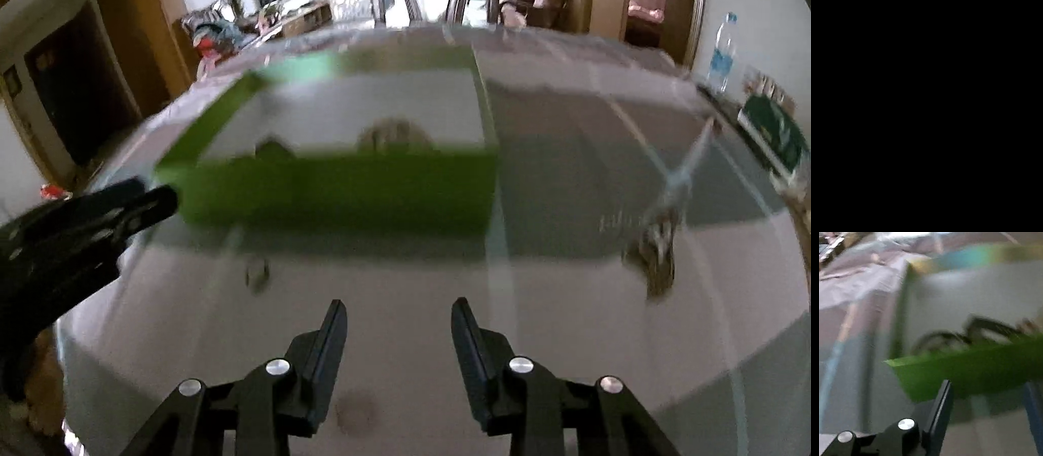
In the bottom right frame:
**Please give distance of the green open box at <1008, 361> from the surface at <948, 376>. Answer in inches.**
2.1 inches

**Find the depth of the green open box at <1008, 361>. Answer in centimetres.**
17.3 centimetres

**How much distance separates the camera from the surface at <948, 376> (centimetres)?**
18.3 centimetres

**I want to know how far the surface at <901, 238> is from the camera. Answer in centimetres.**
65.8 centimetres

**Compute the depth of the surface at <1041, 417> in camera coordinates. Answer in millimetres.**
77 millimetres

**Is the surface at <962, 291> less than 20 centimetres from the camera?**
no

